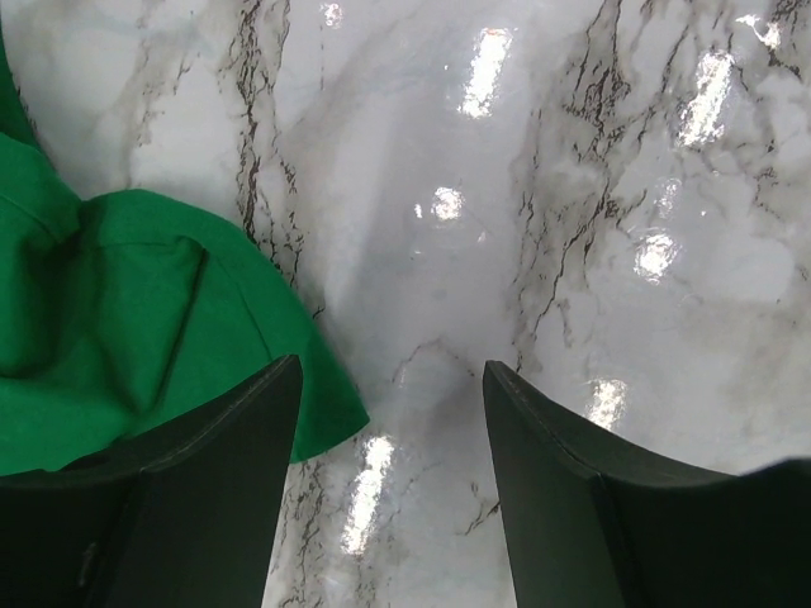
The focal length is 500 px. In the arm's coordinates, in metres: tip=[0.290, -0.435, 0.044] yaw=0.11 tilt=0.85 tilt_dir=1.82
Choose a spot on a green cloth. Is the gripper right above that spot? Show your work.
Green cloth: at (142, 307)
Spot straight below the gripper: (401, 361)
Offset right in the image ≈ -0.091 m
Offset up in the image ≈ 0.019 m
Image right, in the arm's axes = (cos(yaw), sin(yaw)) = (cos(0.11), sin(0.11)) = (0.994, 0.110)
Image up, in the arm's axes = (-sin(yaw), cos(yaw)) = (-0.110, 0.994)
Move = offset right * image right + offset up * image up = -0.091 * (0.994, 0.110) + 0.019 * (-0.110, 0.994) = (-0.093, 0.009) m
Goal = tip + move = (0.290, -0.435) + (-0.093, 0.009) = (0.197, -0.426) m
Length of the move = sqrt((-0.093)^2 + 0.009^2) = 0.093 m
Lined up (within 0.02 m)? 0.093 >= 0.02, so no
